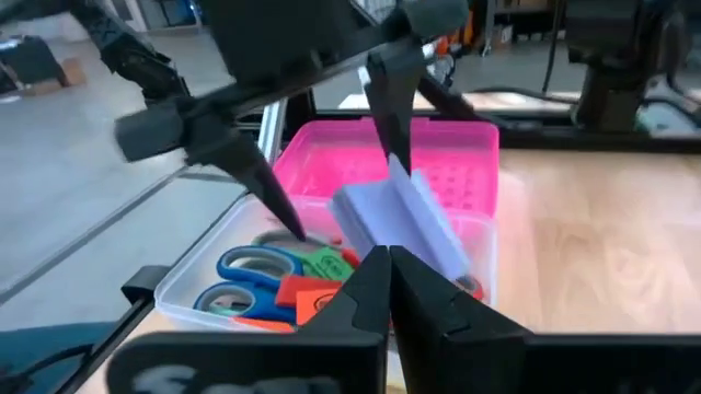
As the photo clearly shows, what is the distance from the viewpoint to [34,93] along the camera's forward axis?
13.755 ft

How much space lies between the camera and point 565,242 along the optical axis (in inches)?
10.84

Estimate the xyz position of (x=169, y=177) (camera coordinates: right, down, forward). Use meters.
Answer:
(-1.160, -0.139, 2.248)

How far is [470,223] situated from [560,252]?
73 mm

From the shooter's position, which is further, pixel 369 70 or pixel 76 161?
pixel 76 161

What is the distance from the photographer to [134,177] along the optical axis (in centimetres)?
230.4

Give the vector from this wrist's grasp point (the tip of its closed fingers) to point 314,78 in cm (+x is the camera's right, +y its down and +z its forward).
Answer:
(-2.9, -8.0, 7.1)

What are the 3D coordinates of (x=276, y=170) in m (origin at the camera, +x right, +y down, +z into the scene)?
(-0.075, -0.030, 0.357)

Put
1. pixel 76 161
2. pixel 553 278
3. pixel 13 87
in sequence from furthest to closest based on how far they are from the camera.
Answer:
pixel 13 87 → pixel 76 161 → pixel 553 278

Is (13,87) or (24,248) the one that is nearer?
(24,248)

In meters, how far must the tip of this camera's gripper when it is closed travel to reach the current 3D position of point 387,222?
0.097

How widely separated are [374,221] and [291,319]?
82mm

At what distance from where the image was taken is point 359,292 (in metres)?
0.073

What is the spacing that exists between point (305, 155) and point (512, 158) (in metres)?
0.230

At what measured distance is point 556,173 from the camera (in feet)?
1.160

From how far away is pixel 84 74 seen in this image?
15.522 feet

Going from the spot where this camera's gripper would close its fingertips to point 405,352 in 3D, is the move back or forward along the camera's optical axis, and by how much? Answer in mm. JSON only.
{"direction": "back", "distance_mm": 26}

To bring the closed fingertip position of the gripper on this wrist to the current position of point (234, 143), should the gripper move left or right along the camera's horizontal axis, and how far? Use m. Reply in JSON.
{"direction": "left", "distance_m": 0.068}

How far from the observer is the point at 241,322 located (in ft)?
0.697

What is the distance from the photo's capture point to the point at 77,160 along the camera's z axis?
2.669m

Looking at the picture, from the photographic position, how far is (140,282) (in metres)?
0.293

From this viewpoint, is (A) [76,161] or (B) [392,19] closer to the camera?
(B) [392,19]

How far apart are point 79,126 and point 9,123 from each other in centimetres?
104.0

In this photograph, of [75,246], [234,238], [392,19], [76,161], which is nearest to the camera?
[392,19]

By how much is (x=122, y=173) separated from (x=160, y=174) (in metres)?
0.314

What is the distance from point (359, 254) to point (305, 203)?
110mm

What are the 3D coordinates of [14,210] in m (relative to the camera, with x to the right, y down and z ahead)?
(-2.042, 0.066, 2.131)
